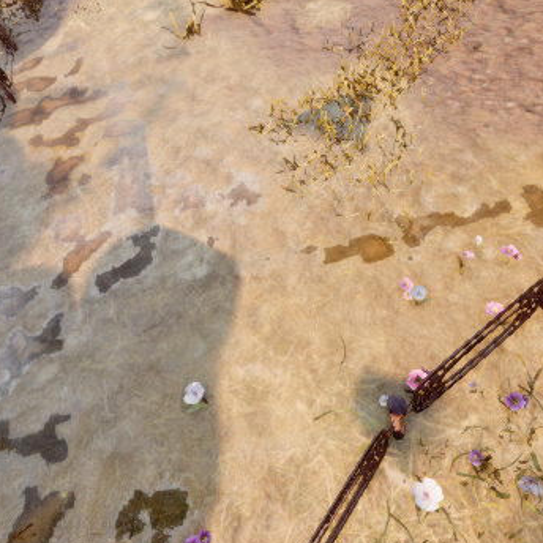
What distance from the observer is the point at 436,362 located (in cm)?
529

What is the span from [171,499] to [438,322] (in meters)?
3.16

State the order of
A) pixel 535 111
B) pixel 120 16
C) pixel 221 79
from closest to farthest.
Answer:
pixel 535 111 → pixel 221 79 → pixel 120 16

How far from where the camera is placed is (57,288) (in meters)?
6.85

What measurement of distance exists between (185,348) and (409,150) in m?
3.86

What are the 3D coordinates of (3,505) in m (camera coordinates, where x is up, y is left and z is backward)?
(-2.30, 2.71, -5.60)

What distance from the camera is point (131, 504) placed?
5.36 metres

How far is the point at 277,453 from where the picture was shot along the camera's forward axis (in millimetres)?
5240

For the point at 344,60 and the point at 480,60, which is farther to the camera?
the point at 344,60

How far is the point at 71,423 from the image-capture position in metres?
5.89

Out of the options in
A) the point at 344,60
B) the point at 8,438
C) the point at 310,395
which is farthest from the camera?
the point at 344,60

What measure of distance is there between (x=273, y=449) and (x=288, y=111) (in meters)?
4.80

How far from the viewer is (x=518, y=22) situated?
24.3ft

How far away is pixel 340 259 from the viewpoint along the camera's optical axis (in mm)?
6145

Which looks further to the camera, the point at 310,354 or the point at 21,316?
the point at 21,316

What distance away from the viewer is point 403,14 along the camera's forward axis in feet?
26.1

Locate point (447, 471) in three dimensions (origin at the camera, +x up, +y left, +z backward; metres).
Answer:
(-1.70, -1.55, -4.84)

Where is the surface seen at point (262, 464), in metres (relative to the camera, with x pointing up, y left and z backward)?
(-1.78, 0.08, -5.22)

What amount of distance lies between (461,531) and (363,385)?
1.39 m

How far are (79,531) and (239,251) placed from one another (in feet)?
10.8

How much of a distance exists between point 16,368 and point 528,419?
18.4 ft

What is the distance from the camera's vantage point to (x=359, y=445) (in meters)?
5.08

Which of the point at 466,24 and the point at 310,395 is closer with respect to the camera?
the point at 310,395
